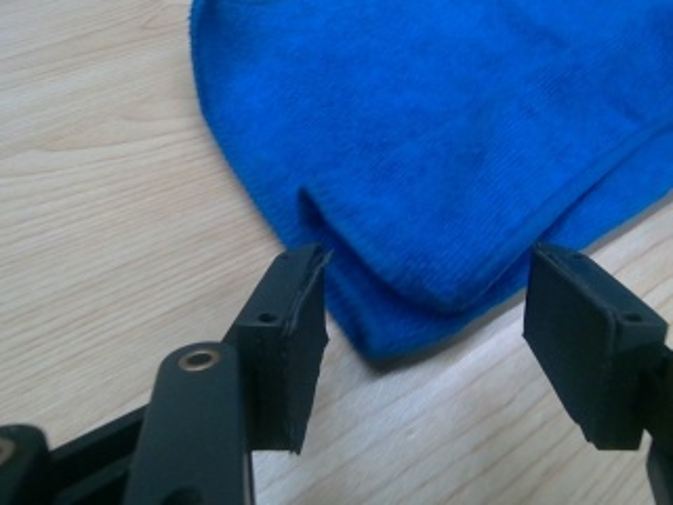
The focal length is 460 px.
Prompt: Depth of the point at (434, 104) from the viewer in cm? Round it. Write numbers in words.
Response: Seventeen centimetres

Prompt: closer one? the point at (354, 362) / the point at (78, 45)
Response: The point at (354, 362)

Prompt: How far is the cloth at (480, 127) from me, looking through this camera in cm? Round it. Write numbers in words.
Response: Sixteen centimetres

